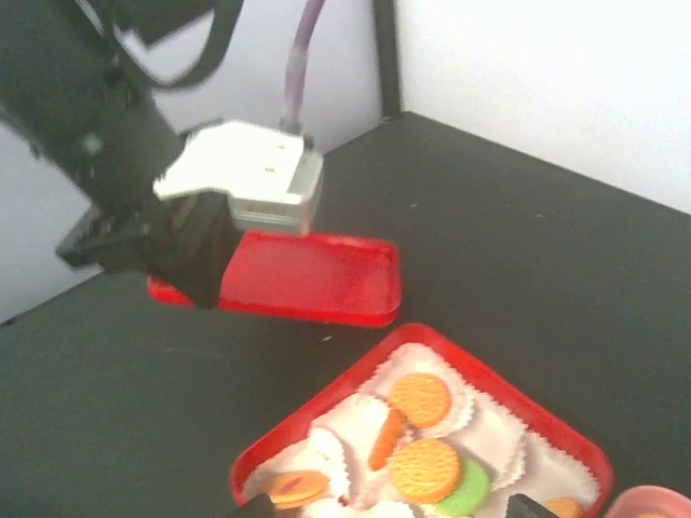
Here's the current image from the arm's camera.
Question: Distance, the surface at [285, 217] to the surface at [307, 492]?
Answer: Somewhere around 194 mm.

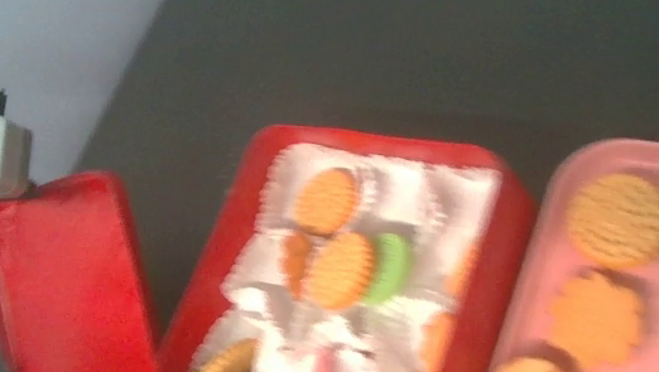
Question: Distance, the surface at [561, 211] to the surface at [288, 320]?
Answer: Somewhere around 177 mm.

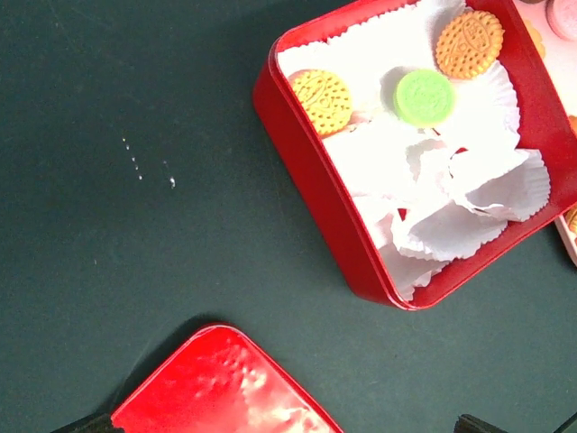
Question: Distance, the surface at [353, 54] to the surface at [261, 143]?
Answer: Somewhere around 91 mm.

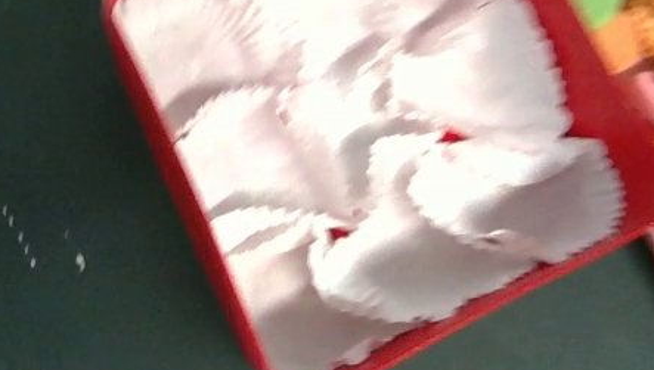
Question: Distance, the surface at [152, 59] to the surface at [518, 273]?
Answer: Somewhere around 182 mm.

